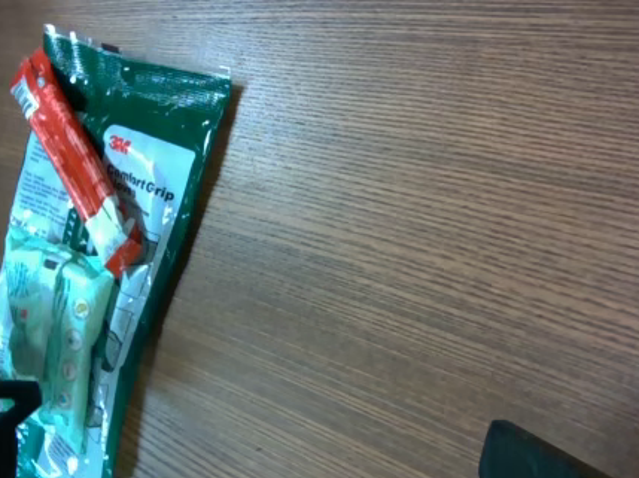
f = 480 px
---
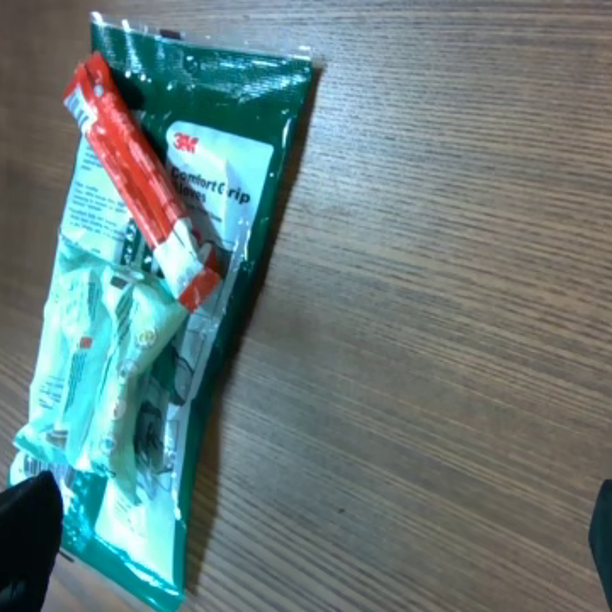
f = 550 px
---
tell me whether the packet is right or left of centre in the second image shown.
left

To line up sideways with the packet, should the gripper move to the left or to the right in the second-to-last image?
left

